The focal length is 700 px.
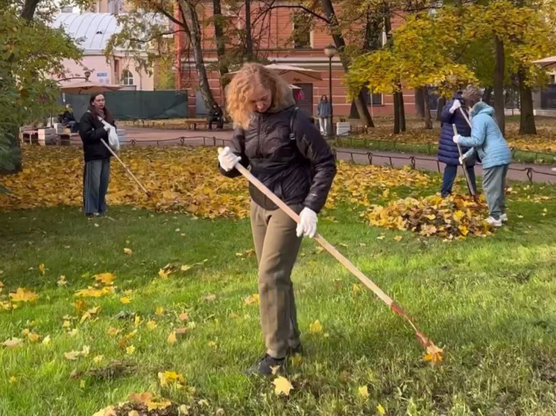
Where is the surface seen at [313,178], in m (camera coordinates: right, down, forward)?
(0.20, -0.16, 3.89)

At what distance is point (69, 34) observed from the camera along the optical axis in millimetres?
18359

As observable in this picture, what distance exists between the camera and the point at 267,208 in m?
3.89

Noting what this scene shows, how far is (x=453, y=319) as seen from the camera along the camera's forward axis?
474cm

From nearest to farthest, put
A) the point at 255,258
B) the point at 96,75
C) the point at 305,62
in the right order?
the point at 255,258 < the point at 305,62 < the point at 96,75

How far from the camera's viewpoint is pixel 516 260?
6.85 meters

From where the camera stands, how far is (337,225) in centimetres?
936

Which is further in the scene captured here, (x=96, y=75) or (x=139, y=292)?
(x=96, y=75)

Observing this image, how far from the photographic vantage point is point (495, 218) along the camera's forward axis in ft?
29.5

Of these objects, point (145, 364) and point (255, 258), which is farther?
point (255, 258)

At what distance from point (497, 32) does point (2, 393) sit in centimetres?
1970

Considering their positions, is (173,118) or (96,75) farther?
(96,75)

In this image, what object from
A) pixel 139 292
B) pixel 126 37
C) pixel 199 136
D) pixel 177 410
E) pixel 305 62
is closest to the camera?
pixel 177 410

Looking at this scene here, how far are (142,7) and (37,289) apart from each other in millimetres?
29741

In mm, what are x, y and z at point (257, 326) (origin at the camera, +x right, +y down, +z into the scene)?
(-139, 805, 4785)

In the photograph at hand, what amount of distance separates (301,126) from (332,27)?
82.2 ft

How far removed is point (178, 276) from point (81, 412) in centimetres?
335

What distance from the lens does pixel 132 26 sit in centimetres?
3781

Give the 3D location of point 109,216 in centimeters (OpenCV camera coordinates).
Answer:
(-248, 12, 1033)

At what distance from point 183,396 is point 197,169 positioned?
12.9 m

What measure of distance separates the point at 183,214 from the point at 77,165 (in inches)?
310

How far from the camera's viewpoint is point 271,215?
3873 millimetres

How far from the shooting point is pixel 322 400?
356 centimetres
